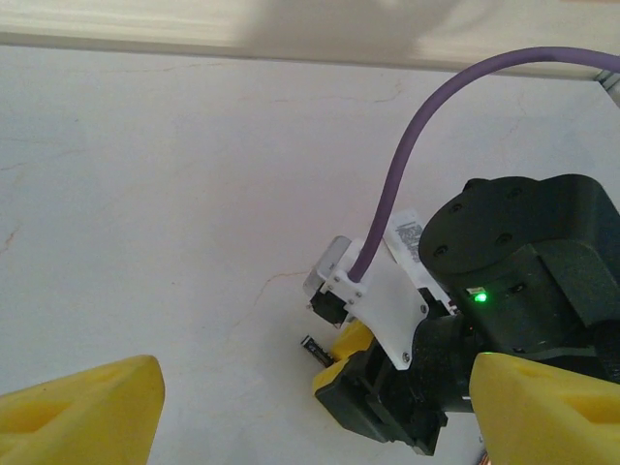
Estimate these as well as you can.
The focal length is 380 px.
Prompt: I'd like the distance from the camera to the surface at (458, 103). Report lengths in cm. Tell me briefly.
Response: Looks like 55.4 centimeters.

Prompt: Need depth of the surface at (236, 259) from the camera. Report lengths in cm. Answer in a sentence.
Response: I'd say 34.5 centimeters.

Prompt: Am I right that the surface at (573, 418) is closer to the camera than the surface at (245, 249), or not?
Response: yep

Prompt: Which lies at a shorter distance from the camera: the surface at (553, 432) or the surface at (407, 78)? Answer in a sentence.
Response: The surface at (553, 432) is nearer.

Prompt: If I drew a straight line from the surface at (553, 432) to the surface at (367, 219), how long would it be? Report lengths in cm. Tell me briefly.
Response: About 34.7 centimeters, straight-line.

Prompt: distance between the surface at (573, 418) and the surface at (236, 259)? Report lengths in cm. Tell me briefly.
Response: Estimated: 30.4 centimeters.

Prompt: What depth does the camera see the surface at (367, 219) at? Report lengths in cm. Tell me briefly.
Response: 40.7 centimeters.

